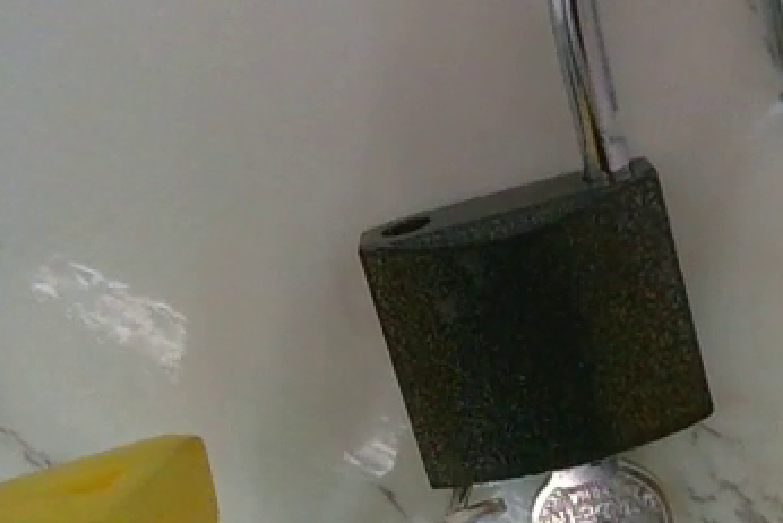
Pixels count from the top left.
A caption banner slides in from one edge of the photo. From which edge, bottom or top, must it come to cover the small black padlock at (537, 327) before the key at (600, 512)?
A) bottom B) top
B) top
Using screen coordinates where y increases downward, is the dy needed to move a cursor from the key at (600, 512) to the small black padlock at (537, 327) positive or negative?
A) negative B) positive
A) negative
